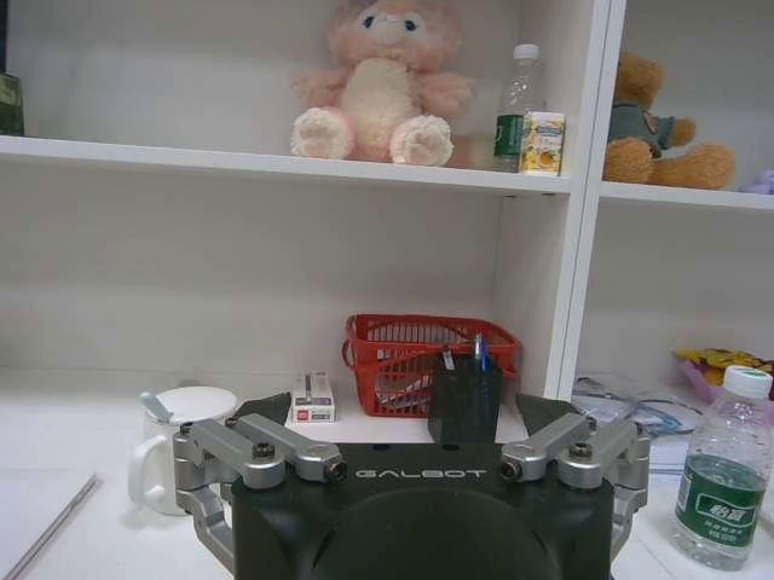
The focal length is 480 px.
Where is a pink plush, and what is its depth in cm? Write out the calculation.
Pixel: (382, 108)
Endpoints: (305, 76), (472, 84)
Size in the image = sqrt((472 - 305)^2 + (84 - 76)^2) = 167 px
Physical size: about 22.6 cm
Depth = focal length * physical size / size in the image = 480 * 22.6 / 167 = 65.0 cm
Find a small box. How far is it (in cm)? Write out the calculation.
Pixel: (541, 138)
Endpoints: (539, 174), (545, 112)
Size in the image = sqrt((545 - 539)^2 + (174 - 112)^2) = 62 px
Physical size: about 7.4 cm
Depth = focal length * physical size / size in the image = 480 * 7.4 / 62 = 57.3 cm
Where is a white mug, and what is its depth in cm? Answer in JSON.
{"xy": [189, 404], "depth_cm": 45.5}
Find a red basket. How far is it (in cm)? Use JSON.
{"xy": [393, 347], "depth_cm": 63.5}
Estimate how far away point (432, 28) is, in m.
0.655
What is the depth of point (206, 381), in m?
0.757
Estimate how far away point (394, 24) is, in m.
0.628
